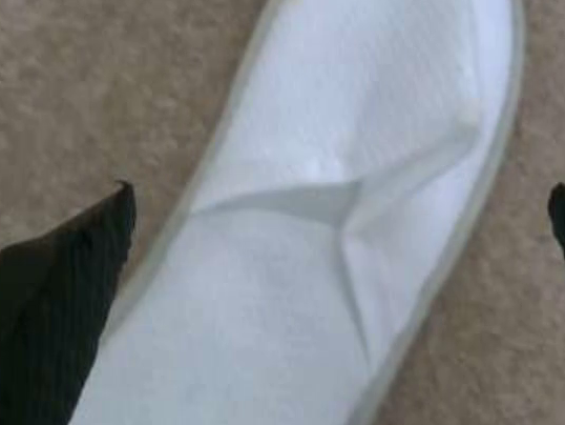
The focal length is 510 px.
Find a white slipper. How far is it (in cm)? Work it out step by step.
Location: (263, 326)
Edge pixels: (180, 205), (418, 327)
Size in pixels = sqrt((418 - 180)**2 + (327 - 205)**2) = 267 px
Actual size ~ 9.6 cm
Distance from the camera = focal length * actual size / size in pixels = 510 * 9.6 / 267 = 18.3 cm
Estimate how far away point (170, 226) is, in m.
0.187
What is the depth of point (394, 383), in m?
0.194
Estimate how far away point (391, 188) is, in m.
0.182
